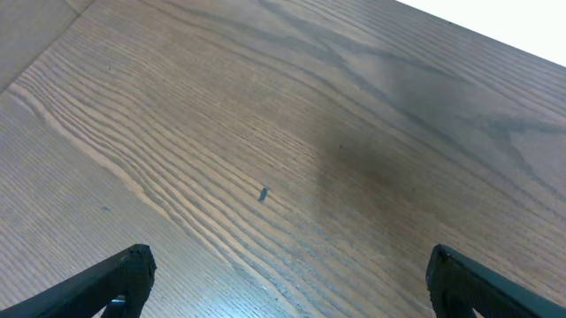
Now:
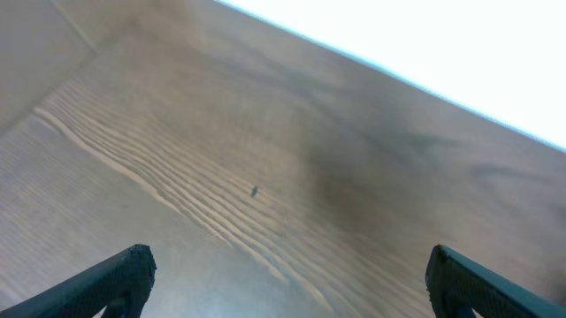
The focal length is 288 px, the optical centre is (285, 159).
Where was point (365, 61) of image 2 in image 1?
[421, 12]
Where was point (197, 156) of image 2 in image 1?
[193, 146]
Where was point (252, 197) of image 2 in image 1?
[260, 202]
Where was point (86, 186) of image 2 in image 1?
[63, 181]
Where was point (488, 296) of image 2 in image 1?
on the gripper
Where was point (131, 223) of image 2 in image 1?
[112, 229]
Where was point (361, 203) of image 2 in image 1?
[407, 216]
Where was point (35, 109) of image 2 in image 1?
[12, 85]
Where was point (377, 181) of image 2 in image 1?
[431, 185]
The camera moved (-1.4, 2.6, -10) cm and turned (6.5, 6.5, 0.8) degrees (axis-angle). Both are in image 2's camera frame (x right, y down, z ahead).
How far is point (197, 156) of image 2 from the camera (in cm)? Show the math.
Match in image 1: (193, 146)
Lens distortion: small
Corrected for the turn = (193, 146) rotated by (-6.5, -6.5, -0.8) degrees = (155, 180)
Shift in x = 155 − 197 = -42 px
Pixels from centre = 155 − 285 = -130 px
Depth = (focal length × move right − pixels from centre × move ahead) / shift = (288 × (-1.4) − (-130) × (-10)) / (-42) = (-403.2 − 1300) / (-42) = -1703.2 / (-42) = 40.6 cm
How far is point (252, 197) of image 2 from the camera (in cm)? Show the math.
Match in image 1: (260, 202)
Lens distortion: small
Corrected for the turn = (260, 202) rotated by (-6.5, -6.5, -0.8) degrees = (226, 238)
Shift in y = 238 − 197 = 41 px
Pixels from centre = 238 − 159 = 79 px
Depth = (focal length × move down − pixels from centre × move ahead) / shift = (288 × 2.6 − 79 × (-10)) / 41 = (748.8 − (-790)) / 41 = 1538.8 / 41 = 37.5 cm
